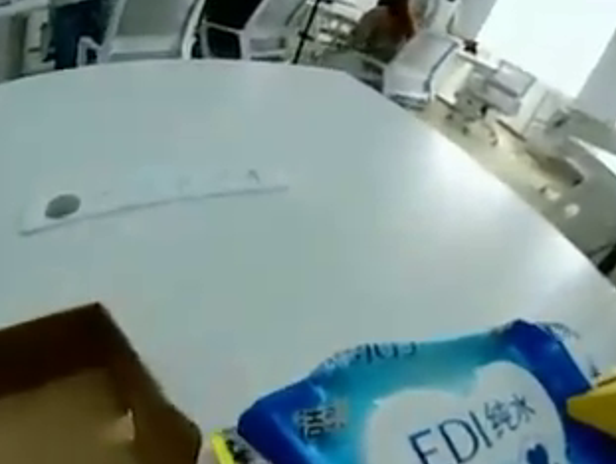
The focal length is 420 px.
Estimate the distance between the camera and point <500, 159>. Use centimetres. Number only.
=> 339.1
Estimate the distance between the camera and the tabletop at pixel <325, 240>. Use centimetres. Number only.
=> 40.9
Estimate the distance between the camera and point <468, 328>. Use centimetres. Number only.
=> 35.5
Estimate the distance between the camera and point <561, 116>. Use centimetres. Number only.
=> 376.6
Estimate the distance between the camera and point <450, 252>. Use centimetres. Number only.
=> 45.3
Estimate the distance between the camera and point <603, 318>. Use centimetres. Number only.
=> 44.5
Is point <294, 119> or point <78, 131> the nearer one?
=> point <78, 131>
